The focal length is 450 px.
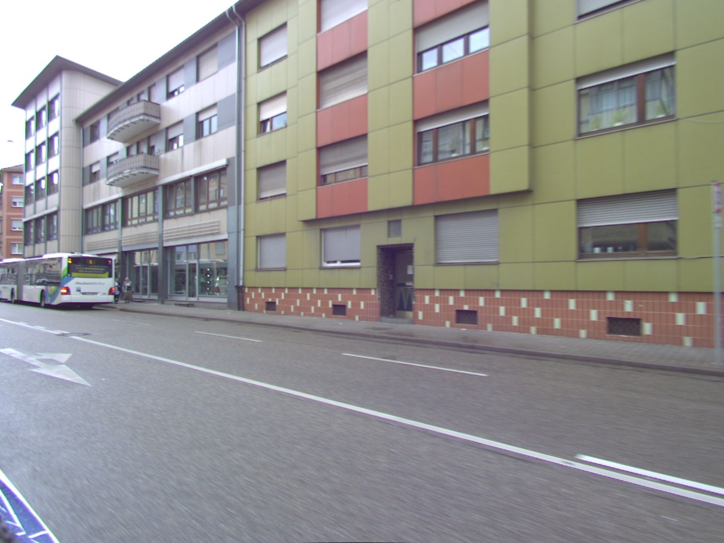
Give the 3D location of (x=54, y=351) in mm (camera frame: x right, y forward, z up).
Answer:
(-6136, 8982, -1560)

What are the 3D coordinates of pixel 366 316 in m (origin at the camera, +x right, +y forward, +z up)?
(0.15, 16.04, -1.54)

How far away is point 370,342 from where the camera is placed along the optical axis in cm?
1173

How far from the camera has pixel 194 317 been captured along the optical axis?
19015 mm

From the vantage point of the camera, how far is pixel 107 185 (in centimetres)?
2934

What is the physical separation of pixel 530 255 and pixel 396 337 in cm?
420

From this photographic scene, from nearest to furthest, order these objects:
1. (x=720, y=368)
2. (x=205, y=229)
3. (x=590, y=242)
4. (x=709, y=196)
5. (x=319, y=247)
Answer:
(x=720, y=368) → (x=709, y=196) → (x=590, y=242) → (x=319, y=247) → (x=205, y=229)

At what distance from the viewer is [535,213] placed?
12.1 m

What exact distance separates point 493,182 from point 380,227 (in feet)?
14.3

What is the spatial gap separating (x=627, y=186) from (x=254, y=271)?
1481 centimetres

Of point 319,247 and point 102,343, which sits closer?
point 102,343

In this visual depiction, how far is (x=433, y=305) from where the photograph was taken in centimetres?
1421

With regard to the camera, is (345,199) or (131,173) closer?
(345,199)

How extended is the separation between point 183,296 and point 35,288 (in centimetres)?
858

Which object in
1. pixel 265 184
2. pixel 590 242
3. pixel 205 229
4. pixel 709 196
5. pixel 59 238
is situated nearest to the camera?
pixel 709 196

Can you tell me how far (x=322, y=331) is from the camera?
13.9 meters

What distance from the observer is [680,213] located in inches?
400

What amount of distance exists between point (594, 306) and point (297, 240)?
446 inches

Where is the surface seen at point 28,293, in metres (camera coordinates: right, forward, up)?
(-19.57, 26.41, -1.28)

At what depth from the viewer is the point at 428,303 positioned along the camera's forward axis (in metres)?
14.4

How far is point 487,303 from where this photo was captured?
1306 cm

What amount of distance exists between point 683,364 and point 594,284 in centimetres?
335
